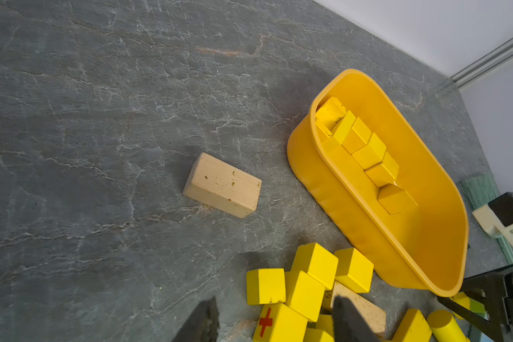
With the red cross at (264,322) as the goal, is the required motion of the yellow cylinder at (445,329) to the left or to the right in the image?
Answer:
left
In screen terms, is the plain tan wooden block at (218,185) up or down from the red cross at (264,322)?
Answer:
up
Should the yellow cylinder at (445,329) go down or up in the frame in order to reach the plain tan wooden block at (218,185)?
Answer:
up
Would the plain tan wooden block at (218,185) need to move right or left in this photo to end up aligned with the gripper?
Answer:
right
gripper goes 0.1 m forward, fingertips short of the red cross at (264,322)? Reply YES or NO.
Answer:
NO
